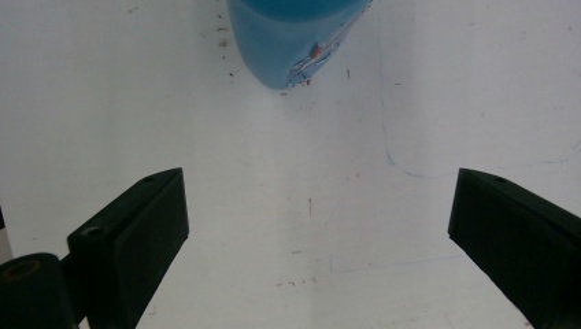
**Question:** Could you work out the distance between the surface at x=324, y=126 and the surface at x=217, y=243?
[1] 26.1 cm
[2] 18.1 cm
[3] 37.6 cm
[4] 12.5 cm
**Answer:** [4]

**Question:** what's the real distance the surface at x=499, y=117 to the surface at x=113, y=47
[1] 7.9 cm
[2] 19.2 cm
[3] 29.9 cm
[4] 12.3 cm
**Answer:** [3]

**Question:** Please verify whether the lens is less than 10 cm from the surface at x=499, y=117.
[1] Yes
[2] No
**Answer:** [2]

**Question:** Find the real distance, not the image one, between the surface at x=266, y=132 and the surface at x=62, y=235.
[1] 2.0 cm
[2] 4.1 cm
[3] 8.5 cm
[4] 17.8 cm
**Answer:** [4]

